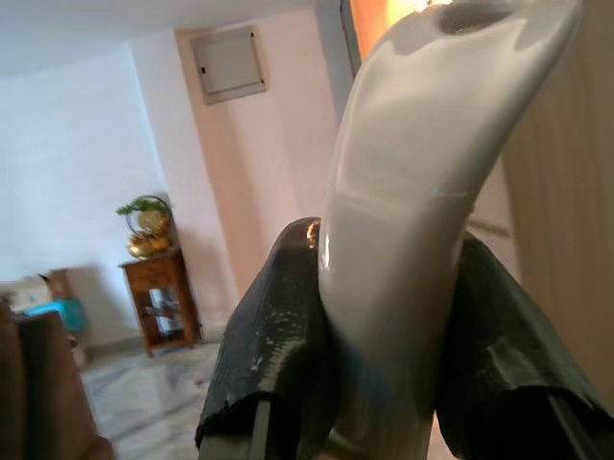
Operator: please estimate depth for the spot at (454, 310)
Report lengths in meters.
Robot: 0.062 meters or so.
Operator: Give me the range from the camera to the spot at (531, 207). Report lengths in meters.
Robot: Roughly 0.859 meters.
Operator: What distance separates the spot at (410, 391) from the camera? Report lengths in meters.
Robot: 0.064 meters.
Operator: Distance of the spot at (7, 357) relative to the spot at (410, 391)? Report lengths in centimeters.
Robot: Roughly 106.8 centimeters in a straight line.
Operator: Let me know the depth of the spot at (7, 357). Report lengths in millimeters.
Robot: The depth is 848 millimeters.
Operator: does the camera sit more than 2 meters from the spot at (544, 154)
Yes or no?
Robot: No.
